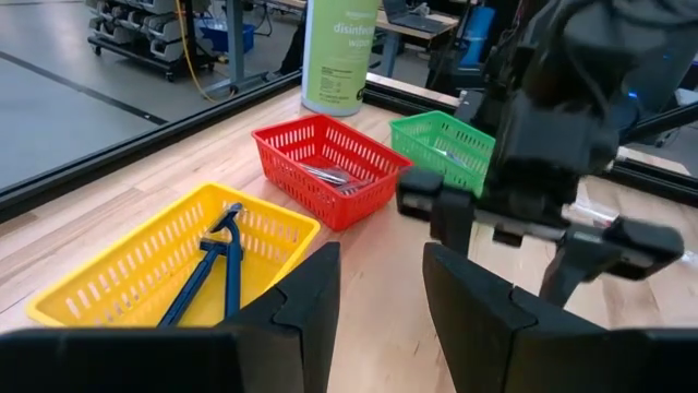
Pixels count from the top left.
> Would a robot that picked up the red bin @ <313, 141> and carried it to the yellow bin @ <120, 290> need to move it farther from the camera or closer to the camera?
closer
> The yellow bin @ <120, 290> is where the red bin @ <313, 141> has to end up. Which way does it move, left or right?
left
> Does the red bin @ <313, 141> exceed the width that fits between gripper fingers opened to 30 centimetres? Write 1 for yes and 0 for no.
0
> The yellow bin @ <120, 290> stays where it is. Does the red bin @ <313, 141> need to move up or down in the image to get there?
down
